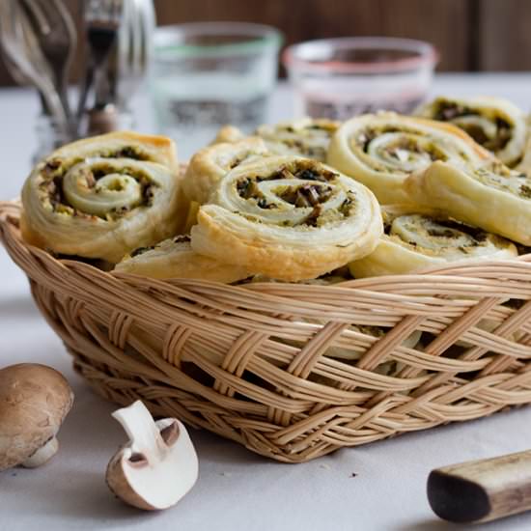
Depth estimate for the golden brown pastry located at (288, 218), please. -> ~599 mm.
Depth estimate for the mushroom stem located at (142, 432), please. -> ~583 mm.
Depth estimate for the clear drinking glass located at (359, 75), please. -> ~1015 mm.
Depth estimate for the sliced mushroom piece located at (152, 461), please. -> ~580 mm.
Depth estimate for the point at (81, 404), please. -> ~671 mm.
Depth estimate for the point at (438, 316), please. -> ~597 mm.
